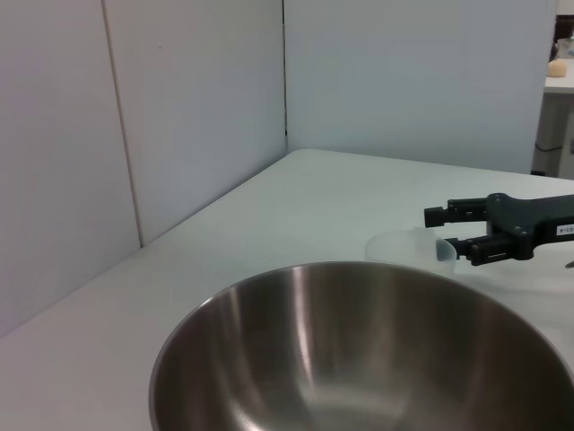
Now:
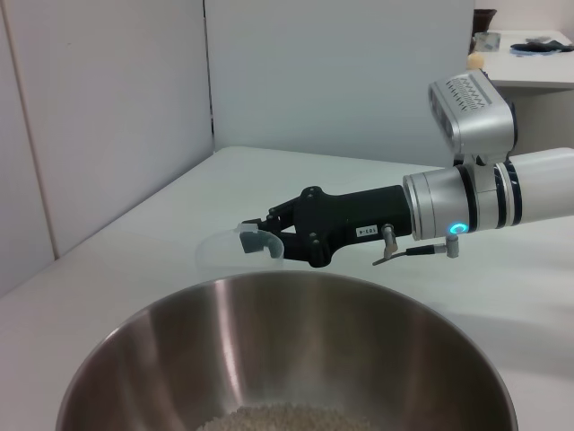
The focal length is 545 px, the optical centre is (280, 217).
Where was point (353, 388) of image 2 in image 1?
[421, 377]
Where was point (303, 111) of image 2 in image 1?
[375, 117]
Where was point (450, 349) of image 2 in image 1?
[519, 343]
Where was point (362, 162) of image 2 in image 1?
[433, 168]
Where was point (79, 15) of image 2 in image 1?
[174, 23]
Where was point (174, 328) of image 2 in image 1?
[255, 308]
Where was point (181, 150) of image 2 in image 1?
[256, 151]
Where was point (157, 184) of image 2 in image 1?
[233, 182]
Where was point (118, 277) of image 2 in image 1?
[198, 265]
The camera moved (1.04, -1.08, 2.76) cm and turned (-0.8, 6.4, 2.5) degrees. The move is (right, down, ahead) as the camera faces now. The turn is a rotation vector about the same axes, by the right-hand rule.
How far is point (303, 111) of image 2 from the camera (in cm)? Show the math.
Match in image 1: (375, 117)
Lens distortion: small
Corrected for the turn = (375, 117) rotated by (0.8, -6.4, -2.5) degrees = (309, 108)
Shift in x = 309 − 303 = 6 px, too small to triangulate
Depth by eye ≈ 85.6 cm
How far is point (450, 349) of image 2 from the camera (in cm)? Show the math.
Match in image 1: (519, 343)
Lens distortion: small
Corrected for the turn = (519, 343) rotated by (0.8, -6.4, -2.5) degrees = (454, 321)
Shift in y = 321 − 349 = -28 px
Pixels from centre = 321 − 217 = 104 px
Depth = (focal length × move down − pixels from centre × move ahead) / shift = (545 × (-1.08) − 104 × 2.76) / (-28) = (-588.6 − 287.04) / (-28) = -875.64 / (-28) = 31.3 cm
